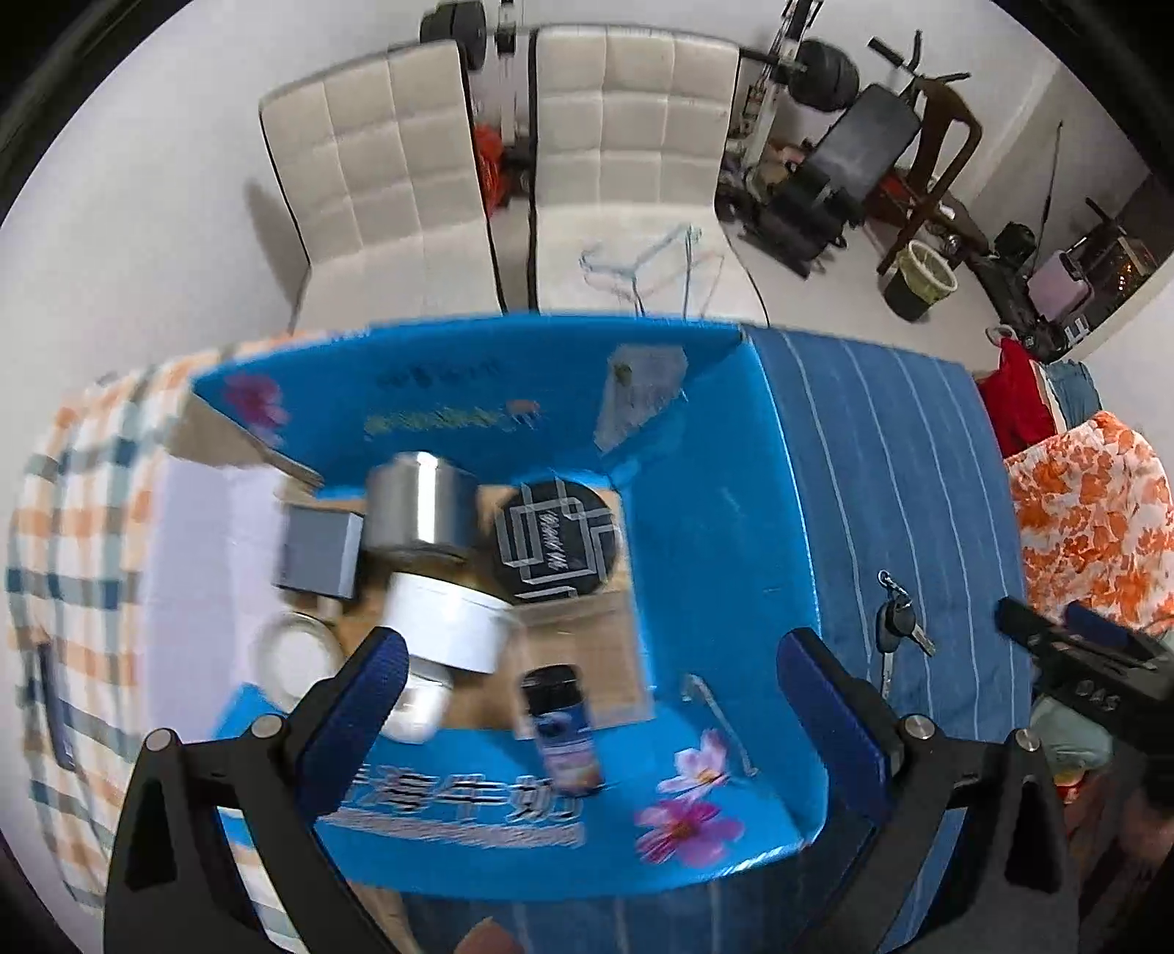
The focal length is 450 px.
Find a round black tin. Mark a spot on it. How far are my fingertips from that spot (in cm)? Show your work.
Where the fingertips would meet: at (588, 616), depth ≈ 13.1 cm
Round black tin: at (555, 544), depth ≈ 25.0 cm
Ahead = object depth − fingertip depth = 25.0 − 13.1 = 11.9 cm
Right of the fingertips ≈ -1.9 cm
Down from the fingertips ≈ -1.0 cm
Total distance = √(ahead² + right² + down²) = √(11.9² + (-1.9)² + (-1.0)²) = 12.1 cm
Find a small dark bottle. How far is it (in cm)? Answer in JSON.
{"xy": [562, 727], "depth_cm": 17.0}
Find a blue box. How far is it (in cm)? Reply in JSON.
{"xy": [705, 514], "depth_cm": 22.9}
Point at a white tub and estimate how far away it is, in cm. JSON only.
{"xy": [452, 624], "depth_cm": 20.7}
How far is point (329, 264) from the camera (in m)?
0.752
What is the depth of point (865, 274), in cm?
143.2
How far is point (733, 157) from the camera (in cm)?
147.1
